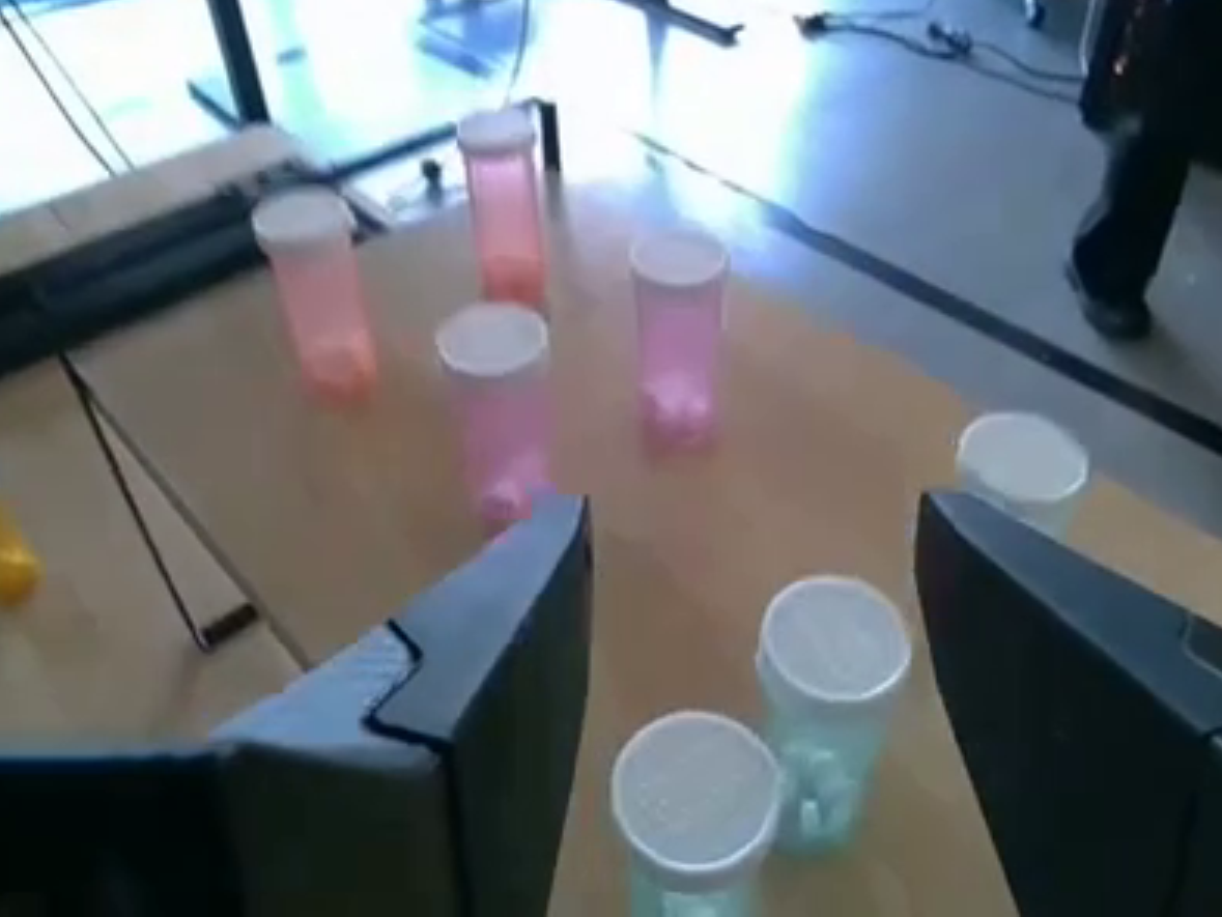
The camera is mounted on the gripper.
Printing this photo line by line beginning at the top, would the white cap seen at x=694, y=791 start printing earlier than the pink bottle seen at x=300, y=219?
No

If the robot grabbed the white cap seen at x=694, y=791 when it meant to grab the pink bottle seen at x=300, y=219, did it err to the left or right?
Right

Moving at the same steady speed straight from the camera, which could the gripper reach last, the white cap seen at x=694, y=791 or the pink bottle seen at x=300, y=219?
The pink bottle

Stretching a string straight from the camera to each, which of the pink bottle seen at x=300, y=219 or the pale teal bottle seen at x=831, y=663 needs less string?
The pale teal bottle

To make the pink bottle seen at x=300, y=219 bump the white cap seen at x=694, y=791 by a sideways shove, should the shove go leftward or rightward, as the camera sees it?
Rightward

